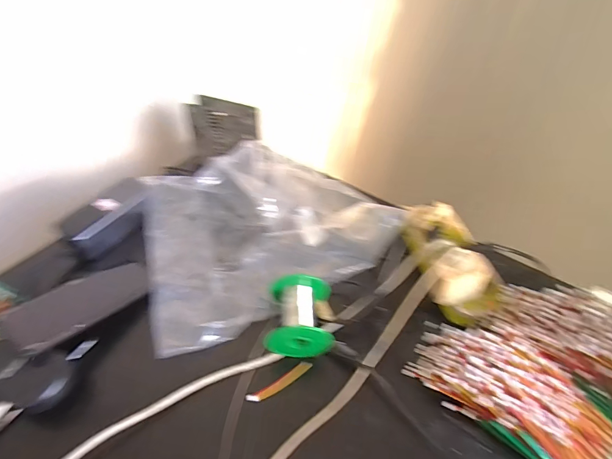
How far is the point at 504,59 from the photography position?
844 mm

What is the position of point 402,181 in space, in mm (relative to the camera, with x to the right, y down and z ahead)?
(280, -139, 1051)

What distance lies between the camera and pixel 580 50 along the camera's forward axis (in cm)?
73.1

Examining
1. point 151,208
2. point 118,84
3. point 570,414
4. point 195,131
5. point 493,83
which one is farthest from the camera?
point 118,84

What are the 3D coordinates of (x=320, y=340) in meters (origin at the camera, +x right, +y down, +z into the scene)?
(0.016, 0.126, 0.411)

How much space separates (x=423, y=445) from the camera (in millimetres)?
373

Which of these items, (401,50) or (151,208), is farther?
(401,50)

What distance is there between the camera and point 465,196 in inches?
37.66

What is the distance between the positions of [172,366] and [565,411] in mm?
436

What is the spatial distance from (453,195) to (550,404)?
2.264 feet

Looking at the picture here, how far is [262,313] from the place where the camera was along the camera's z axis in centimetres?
44.3

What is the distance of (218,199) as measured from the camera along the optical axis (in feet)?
1.905

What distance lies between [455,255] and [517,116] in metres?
0.636

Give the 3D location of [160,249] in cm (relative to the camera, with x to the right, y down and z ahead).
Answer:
(-20.1, 2.8, 50.0)

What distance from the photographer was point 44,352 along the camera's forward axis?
0.376 m

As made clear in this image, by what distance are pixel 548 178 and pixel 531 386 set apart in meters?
0.596

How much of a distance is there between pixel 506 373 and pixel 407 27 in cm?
86.4

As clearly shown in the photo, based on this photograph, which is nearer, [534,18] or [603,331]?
[603,331]

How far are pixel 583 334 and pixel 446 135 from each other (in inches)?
27.76

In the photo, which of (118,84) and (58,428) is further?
(118,84)

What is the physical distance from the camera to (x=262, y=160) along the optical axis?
1.913ft

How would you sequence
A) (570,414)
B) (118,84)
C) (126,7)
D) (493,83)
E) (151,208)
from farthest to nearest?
1. (118,84)
2. (126,7)
3. (493,83)
4. (151,208)
5. (570,414)

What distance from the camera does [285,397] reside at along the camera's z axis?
1.316 ft
